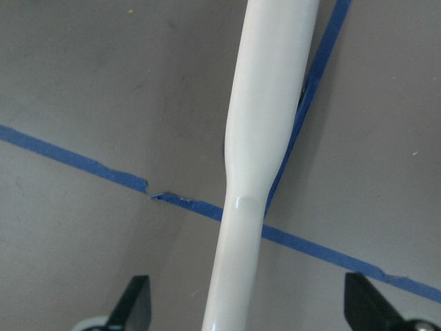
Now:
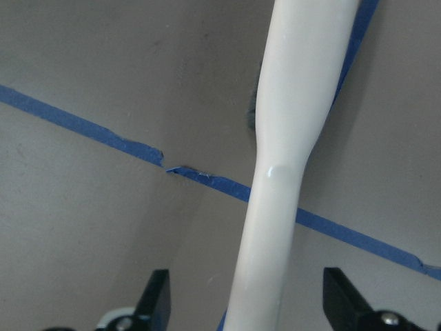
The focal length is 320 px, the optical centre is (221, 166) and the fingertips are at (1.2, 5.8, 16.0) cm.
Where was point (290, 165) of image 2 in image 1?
[254, 195]
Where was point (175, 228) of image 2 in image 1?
[160, 248]
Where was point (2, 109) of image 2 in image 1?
[2, 146]
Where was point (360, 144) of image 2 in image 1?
[323, 169]
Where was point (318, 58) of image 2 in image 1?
[274, 105]
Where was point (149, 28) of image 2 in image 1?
[133, 73]
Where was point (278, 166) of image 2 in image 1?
[243, 197]
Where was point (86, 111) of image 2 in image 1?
[77, 146]
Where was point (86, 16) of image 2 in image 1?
[76, 63]
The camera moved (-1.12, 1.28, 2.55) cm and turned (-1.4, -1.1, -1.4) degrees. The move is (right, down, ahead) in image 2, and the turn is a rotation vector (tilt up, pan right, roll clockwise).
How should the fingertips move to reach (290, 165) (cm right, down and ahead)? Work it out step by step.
Same point in image 1: (254, 195)
Lens distortion: small
Without the rotation = (254, 195) rotated by (1.4, 1.1, 1.4) degrees = (260, 188)
Disparity in x = 260 - 290 = -30 px
Pixels from centre = 260 - 221 = 39 px
Depth = (focal length × move right - pixels from centre × move ahead) / disparity = (320 × (-1.12) - 39 × 2.55) / (-30) = (-358.4 - 99.45) / (-30) = -457.85 / (-30) = 15.3 cm
Right of the camera = (x - centre x) × depth / focal length = (290 - 221) × 15.3 / 320 = 3.3 cm
Down from the camera = (y - centre y) × depth / focal length = (165 - 166) × 15.3 / 320 = 0.0 cm
Offset = (right, down, depth) - fingertips = (3.3, 0.0, 15.3) - (1.2, 5.8, 16.0) = (2.1, -5.8, -0.7) cm
Between the fingers? no
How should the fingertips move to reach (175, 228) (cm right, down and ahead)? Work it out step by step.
Same point in image 1: (160, 248)
Lens distortion: small
Without the rotation = (160, 248) rotated by (1.4, 1.1, 1.4) degrees = (165, 238)
Disparity in x = 165 - 175 = -10 px
Pixels from centre = 165 - 221 = -56 px
Depth = (focal length × move right - pixels from centre × move ahead) / disparity = (320 × (-1.12) - (-56) × 2.55) / (-10) = (-358.4 - (-142.8)) / (-10) = -215.6 / (-10) = 21.6 cm
Right of the camera = (x - centre x) × depth / focal length = (175 - 221) × 21.6 / 320 = -3.1 cm
Down from the camera = (y - centre y) × depth / focal length = (228 - 166) × 21.6 / 320 = 4.2 cm
Offset = (right, down, depth) - fingertips = (-3.1, 4.2, 21.6) - (1.2, 5.8, 16.0) = (-4.3, -1.6, 5.6) cm
Between the fingers? no
